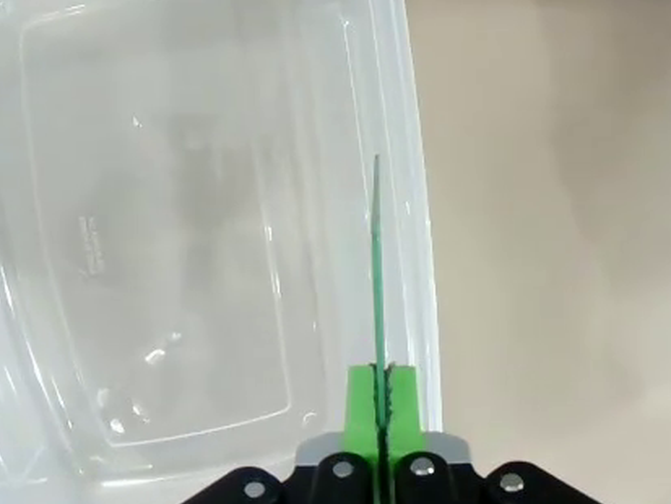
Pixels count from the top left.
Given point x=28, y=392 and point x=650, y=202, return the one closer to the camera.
point x=28, y=392

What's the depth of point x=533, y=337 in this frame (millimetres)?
371

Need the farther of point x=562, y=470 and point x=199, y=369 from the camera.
point x=562, y=470

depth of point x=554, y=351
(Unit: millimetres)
381

